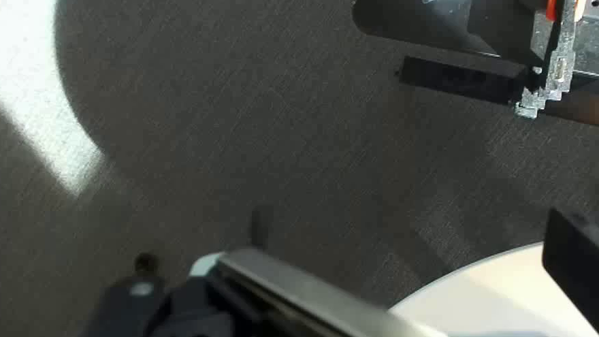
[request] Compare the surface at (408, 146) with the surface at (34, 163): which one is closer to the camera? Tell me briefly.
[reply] The surface at (408, 146) is nearer.
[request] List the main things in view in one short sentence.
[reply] A dark textured surface, a white object with a curved edge, a black piece with a stepped metallic part, and blurry black and silver parts are in view.
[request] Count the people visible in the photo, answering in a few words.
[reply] No people
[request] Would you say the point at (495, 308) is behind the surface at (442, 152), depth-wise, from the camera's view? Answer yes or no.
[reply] no
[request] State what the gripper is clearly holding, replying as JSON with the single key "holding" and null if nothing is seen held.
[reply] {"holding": null}
